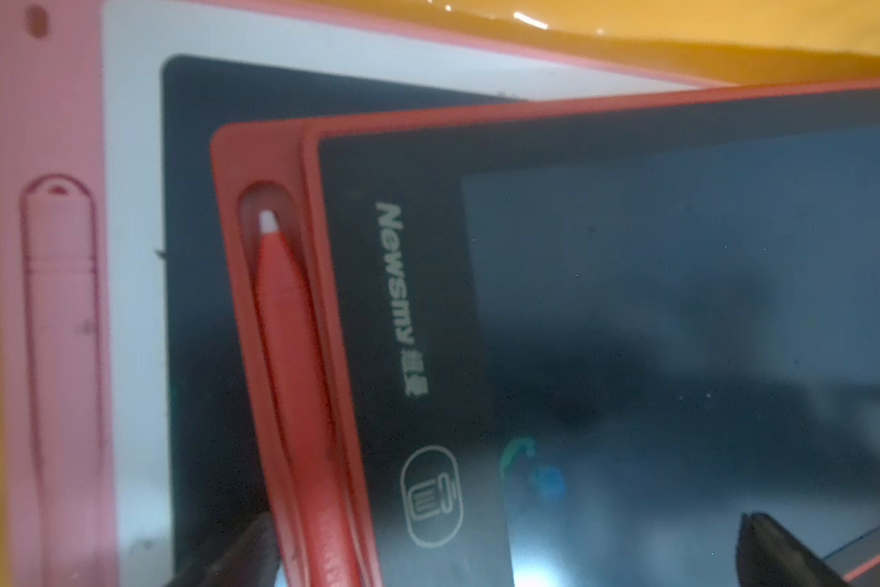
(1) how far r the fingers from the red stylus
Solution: 0.062 m
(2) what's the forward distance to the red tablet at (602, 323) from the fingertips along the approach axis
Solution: 0.032 m
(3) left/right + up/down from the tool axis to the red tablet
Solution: right: 0.022 m, up: 0.025 m
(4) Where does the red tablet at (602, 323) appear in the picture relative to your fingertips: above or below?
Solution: above
